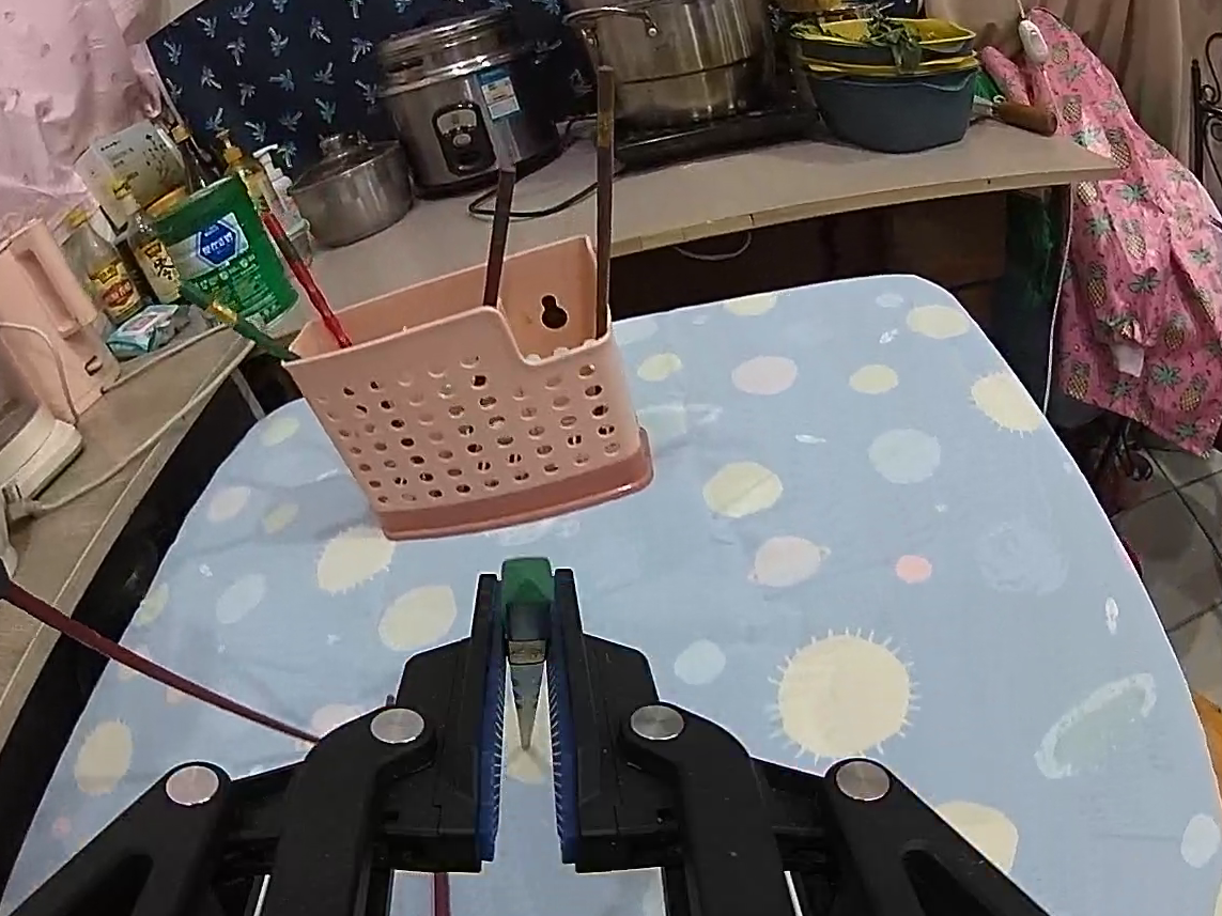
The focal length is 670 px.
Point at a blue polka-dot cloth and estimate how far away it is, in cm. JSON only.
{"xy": [865, 552], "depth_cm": 30.8}
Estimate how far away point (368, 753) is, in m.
0.069
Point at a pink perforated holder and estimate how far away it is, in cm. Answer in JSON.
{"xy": [467, 416], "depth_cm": 37.3}
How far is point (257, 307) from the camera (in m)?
0.753
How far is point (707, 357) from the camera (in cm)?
48.9
